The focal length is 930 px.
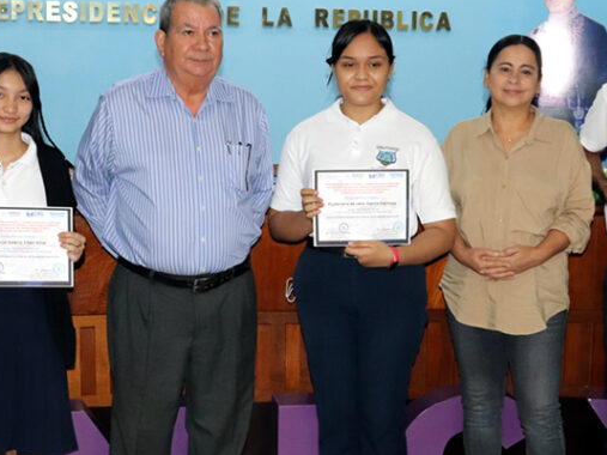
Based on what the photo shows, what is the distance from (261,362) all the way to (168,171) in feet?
3.71

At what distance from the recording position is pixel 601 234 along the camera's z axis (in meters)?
3.47

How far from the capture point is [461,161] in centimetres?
277

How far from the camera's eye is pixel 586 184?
2726mm

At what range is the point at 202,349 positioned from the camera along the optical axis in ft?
8.72

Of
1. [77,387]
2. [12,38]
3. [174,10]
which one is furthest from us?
[12,38]

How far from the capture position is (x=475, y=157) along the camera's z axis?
274cm

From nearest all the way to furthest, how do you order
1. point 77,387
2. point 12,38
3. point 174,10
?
point 174,10 < point 77,387 < point 12,38

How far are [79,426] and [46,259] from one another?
2.21 ft

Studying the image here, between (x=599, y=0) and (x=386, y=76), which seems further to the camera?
(x=599, y=0)

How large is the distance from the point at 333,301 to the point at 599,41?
3.96 m

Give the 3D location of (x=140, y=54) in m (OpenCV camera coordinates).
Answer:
(-1.00, -1.06, 5.73)

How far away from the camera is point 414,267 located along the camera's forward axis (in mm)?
2670

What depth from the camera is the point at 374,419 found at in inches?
106

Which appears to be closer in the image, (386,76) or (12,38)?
(386,76)

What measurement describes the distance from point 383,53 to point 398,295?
68cm

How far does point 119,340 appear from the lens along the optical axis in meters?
2.66

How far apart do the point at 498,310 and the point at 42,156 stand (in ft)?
4.48

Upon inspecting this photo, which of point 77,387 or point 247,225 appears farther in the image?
point 77,387

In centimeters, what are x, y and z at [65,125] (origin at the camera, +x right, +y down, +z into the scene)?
(-147, -63, 579)

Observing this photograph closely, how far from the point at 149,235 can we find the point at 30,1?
3.47m

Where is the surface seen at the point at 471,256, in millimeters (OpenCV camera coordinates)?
(489, 85, 2698)

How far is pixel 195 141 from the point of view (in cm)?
261
